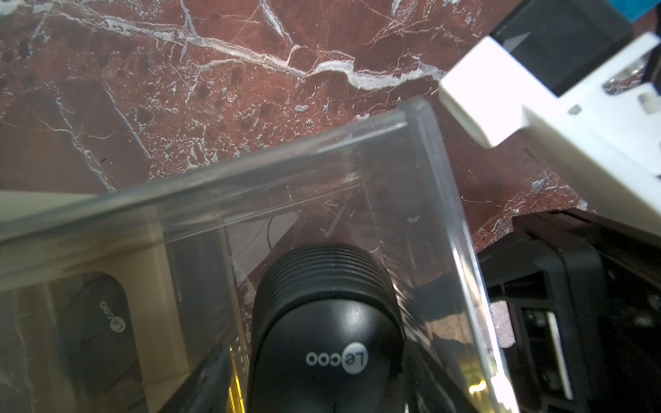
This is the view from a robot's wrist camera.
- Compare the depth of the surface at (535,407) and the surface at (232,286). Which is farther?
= surface at (232,286)
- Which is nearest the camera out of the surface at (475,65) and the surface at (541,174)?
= surface at (475,65)
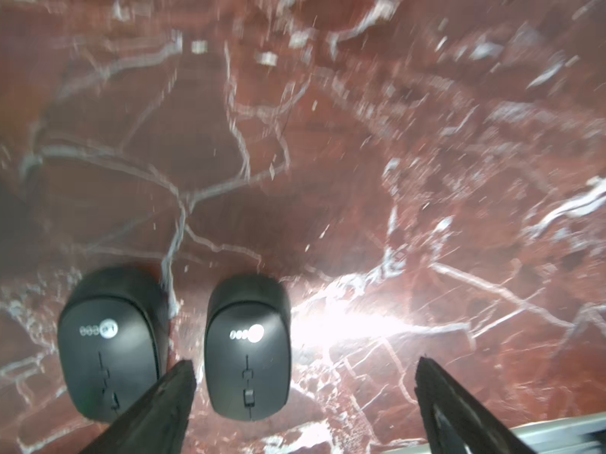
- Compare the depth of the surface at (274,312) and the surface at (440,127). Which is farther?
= surface at (440,127)
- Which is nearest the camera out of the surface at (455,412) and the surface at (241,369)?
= surface at (455,412)
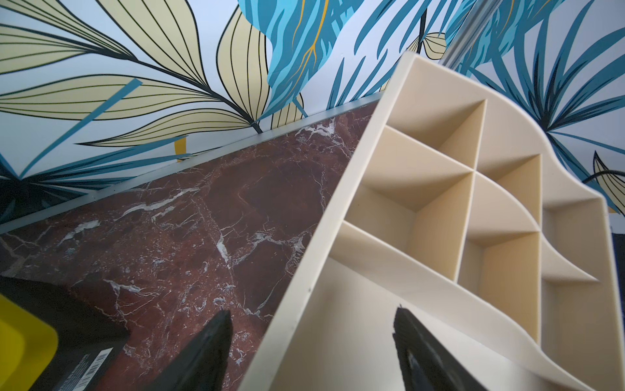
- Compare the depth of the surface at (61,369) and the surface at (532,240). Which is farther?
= surface at (61,369)
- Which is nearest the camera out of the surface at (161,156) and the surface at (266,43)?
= surface at (266,43)
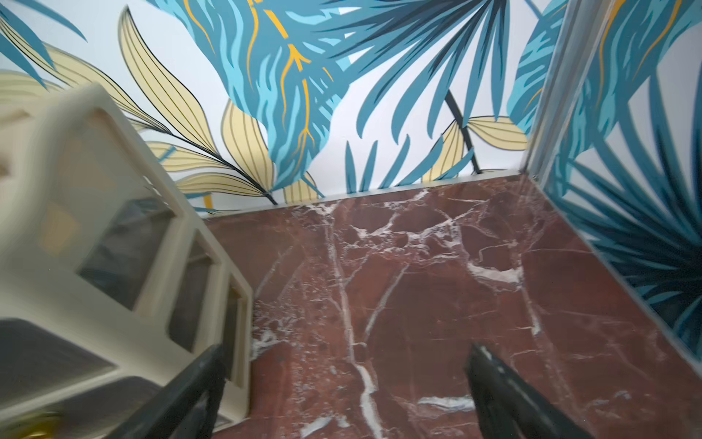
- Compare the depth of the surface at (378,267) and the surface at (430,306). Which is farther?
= surface at (378,267)
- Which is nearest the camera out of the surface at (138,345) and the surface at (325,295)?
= surface at (138,345)
